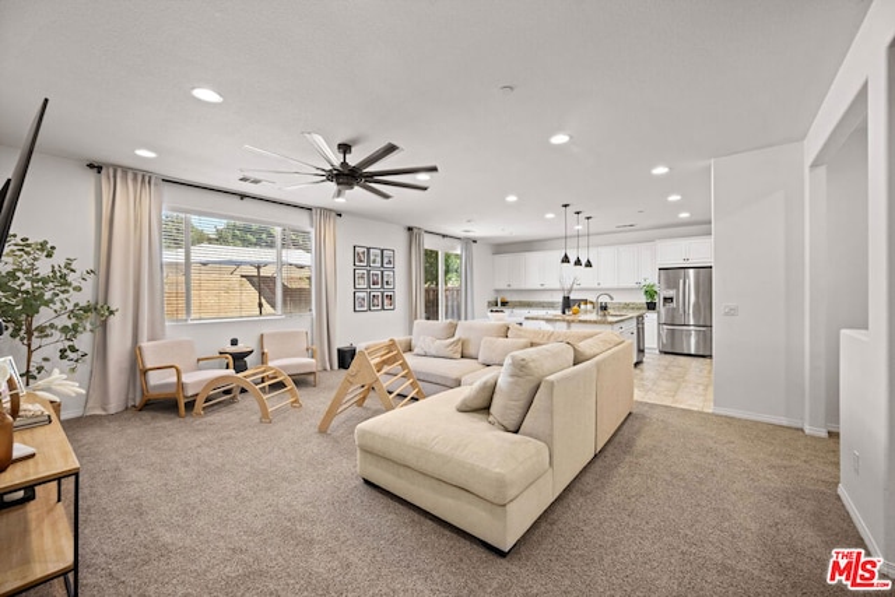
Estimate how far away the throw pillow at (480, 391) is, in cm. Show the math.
Edges: (498, 369), (468, 412)
Physical span ~ 33.3 cm
Span in the image = sqrt((498 - 468)**2 + (412 - 369)**2) = 52 px
Focal length ~ 380 px
Distance = focal length * physical span / span in the image = 380 * 33.3 / 52 = 243.3 cm
